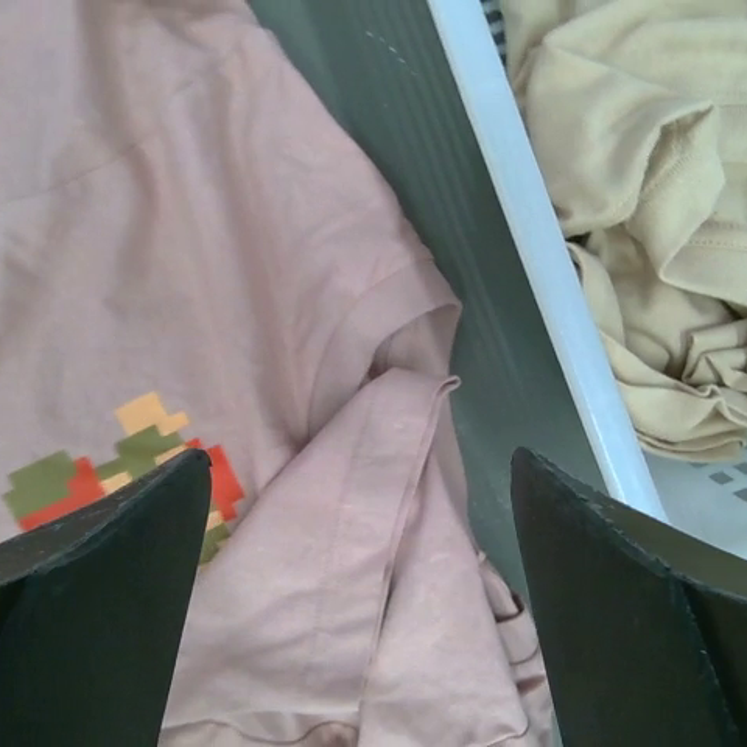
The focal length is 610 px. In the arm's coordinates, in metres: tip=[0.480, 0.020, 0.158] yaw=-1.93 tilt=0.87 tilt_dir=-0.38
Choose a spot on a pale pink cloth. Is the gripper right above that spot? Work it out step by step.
Pale pink cloth: at (128, 210)
Where the gripper would land: (355, 425)
Gap right in the picture: about -0.102 m
Gap up in the picture: about 0.094 m
Picture right, in the arm's axes = (cos(yaw), sin(yaw)) = (cos(-1.93), sin(-1.93)) = (-0.352, -0.936)
Picture up, in the arm's axes = (-sin(yaw), cos(yaw)) = (0.936, -0.352)
Move = gap right * picture right + gap up * picture up = -0.102 * (-0.352, -0.936) + 0.094 * (0.936, -0.352) = (0.124, 0.062) m
Goal = tip + move = (0.480, 0.020) + (0.124, 0.062) = (0.604, 0.082) m
Length of the move = sqrt(0.124^2 + 0.062^2) = 0.139 m
Lined up (within 0.02 m)? 0.139 >= 0.02, so no
